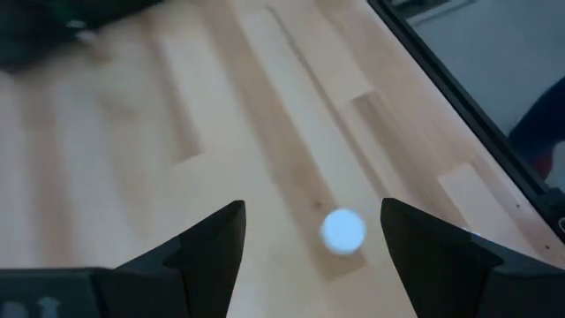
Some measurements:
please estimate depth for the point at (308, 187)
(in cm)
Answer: approximately 25.7 centimeters
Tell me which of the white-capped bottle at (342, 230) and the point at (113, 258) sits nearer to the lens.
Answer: the white-capped bottle at (342, 230)
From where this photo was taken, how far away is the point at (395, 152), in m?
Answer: approximately 0.263 meters
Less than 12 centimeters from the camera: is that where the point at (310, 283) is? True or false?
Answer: false
